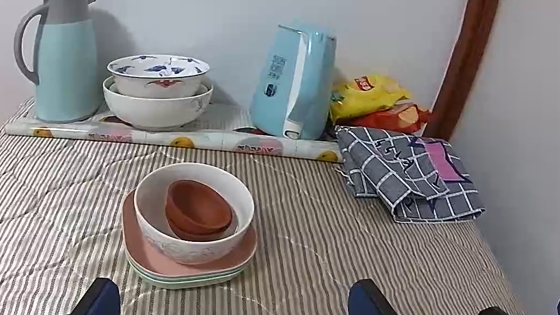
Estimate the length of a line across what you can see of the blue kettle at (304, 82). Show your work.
Actual size: about 12.5 cm
Opposite edges: (261, 75), (331, 87)
Size in the image = sqrt((331 - 261)^2 + (87 - 75)^2) = 71 px
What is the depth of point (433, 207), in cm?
50.2
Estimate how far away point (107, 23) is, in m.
0.572
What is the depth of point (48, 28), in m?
0.448
